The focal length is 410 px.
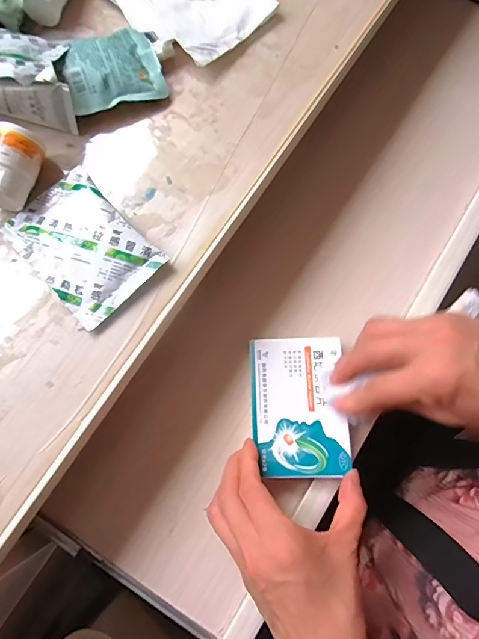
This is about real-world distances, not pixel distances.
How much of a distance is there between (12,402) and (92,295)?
83 mm

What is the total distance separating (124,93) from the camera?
28.9cm

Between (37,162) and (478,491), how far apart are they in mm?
410

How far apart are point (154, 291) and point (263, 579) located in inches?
7.60

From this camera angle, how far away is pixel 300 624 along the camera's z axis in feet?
0.797

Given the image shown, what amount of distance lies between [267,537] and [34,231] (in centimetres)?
25.0

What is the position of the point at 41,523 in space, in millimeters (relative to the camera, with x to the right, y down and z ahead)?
(-152, 157, 315)

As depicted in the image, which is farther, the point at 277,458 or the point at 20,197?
the point at 277,458

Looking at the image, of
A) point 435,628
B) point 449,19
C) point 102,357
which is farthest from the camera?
point 449,19

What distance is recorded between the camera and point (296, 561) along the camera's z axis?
0.809 ft

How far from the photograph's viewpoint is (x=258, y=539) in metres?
0.261

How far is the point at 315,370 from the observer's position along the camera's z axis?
0.328m

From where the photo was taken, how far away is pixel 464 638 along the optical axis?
0.283m

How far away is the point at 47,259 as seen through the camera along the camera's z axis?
27.0cm

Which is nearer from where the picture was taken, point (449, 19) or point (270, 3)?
point (270, 3)

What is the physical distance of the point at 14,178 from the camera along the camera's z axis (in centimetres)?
26.0

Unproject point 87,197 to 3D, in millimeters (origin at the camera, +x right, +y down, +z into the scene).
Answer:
(-102, -82, 275)

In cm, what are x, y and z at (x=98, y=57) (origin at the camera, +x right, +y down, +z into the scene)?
(-9.8, -18.3, 28.6)

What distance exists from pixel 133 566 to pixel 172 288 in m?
0.226

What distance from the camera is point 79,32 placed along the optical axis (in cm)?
31.8

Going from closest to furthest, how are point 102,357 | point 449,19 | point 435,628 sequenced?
1. point 102,357
2. point 435,628
3. point 449,19

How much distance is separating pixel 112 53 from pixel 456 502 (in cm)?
42.9
